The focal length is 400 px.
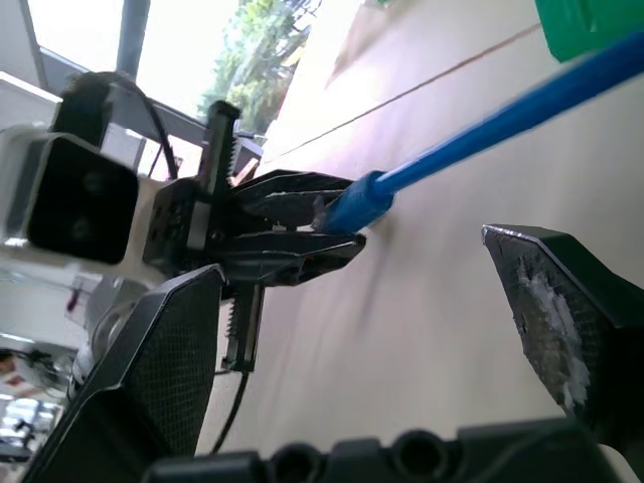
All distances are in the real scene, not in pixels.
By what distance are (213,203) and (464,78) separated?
0.614ft

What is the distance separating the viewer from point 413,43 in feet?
1.15

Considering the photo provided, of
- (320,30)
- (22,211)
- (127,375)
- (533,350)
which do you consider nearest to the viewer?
(127,375)

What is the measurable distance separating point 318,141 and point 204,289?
40.5 centimetres

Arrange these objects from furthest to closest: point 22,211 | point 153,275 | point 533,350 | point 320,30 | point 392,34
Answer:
point 320,30
point 392,34
point 153,275
point 22,211
point 533,350

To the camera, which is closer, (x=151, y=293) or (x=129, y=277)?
(x=151, y=293)

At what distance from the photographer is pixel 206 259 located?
171 mm

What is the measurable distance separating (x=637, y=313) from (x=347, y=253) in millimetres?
103

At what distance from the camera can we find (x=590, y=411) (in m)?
0.06

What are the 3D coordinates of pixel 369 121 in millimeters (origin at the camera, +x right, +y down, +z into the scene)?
(49, -110, 365)

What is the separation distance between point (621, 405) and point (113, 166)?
177 mm

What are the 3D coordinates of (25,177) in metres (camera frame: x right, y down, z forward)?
(-0.099, -0.022, 0.134)

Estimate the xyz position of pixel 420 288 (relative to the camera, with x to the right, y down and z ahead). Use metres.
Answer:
(0.053, 0.024, 0.203)

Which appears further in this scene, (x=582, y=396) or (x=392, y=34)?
(x=392, y=34)

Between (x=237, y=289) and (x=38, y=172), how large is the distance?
8.4 centimetres

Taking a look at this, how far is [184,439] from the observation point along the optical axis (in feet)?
0.23

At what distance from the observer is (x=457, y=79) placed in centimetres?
26.4

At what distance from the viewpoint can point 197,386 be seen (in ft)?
0.26

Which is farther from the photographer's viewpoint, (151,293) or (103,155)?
(103,155)

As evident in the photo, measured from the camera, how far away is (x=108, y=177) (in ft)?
0.53

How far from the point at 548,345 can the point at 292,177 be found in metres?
0.13

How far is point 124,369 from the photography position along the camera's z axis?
0.06 meters

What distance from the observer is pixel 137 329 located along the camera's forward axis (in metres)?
0.07
